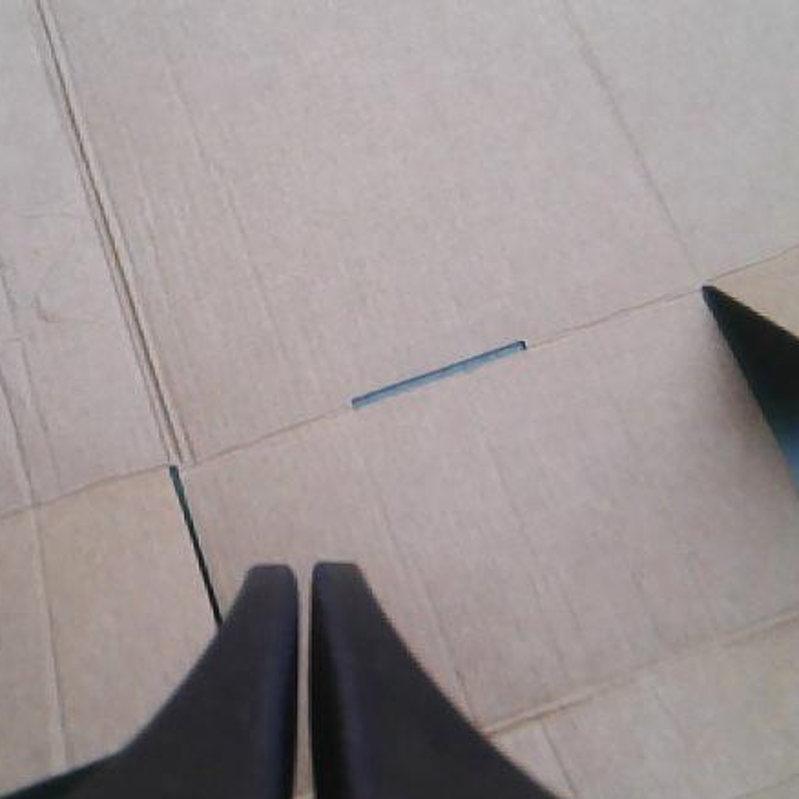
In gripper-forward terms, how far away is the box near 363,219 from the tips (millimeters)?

179 millimeters.

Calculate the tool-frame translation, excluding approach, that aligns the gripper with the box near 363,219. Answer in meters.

0.020 meters to the right; 0.023 meters up.

